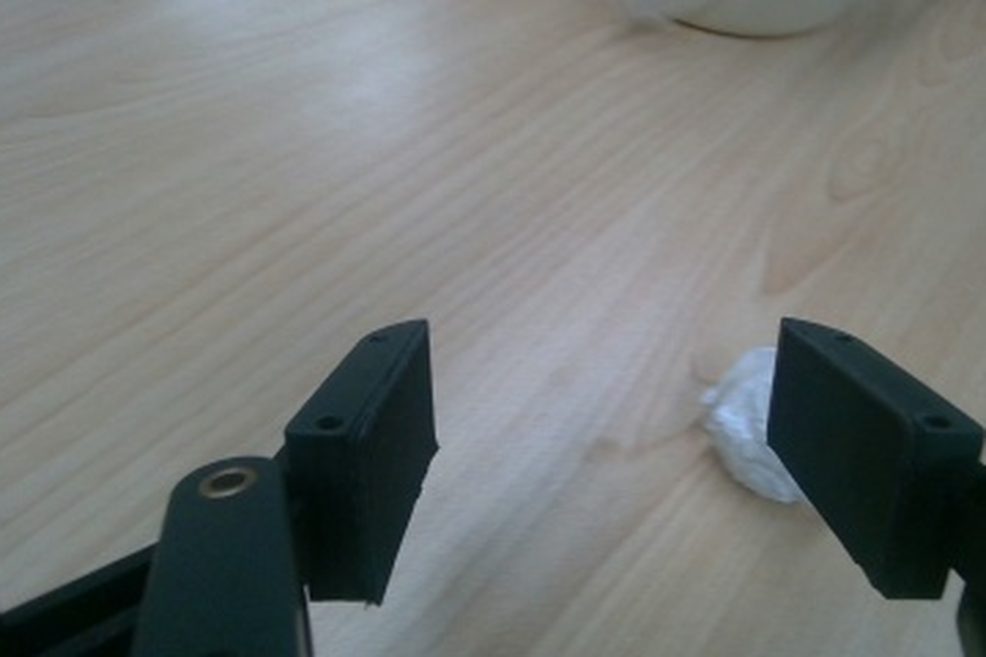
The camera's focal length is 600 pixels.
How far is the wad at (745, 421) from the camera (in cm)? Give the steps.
Physical size ~ 3.7 cm
Opposite edges: (733, 364), (762, 495)
Apparent size = sqrt((762 - 733)**2 + (495 - 364)**2) = 134 px
Depth = focal length * physical size / apparent size = 600 * 3.7 / 134 = 16.6 cm
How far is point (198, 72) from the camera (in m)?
0.234
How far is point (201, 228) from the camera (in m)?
0.193
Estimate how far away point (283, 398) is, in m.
0.165
